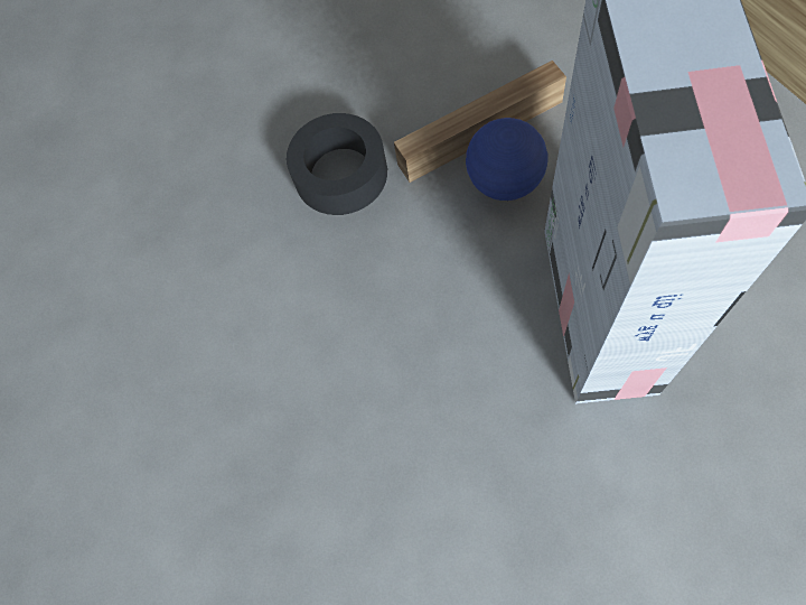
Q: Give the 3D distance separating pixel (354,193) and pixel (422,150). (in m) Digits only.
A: 0.040
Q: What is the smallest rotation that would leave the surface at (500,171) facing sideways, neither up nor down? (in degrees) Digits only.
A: 38
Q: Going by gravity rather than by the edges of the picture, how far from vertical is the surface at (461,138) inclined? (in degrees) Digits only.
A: 1
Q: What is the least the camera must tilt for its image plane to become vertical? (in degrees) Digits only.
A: 66
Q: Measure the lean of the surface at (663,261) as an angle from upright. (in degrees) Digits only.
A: 0
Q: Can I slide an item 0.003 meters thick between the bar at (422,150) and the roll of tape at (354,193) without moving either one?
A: Yes.
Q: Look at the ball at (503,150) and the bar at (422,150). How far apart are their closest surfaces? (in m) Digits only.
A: 0.006
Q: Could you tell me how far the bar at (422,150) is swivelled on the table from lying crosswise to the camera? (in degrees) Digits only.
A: 29
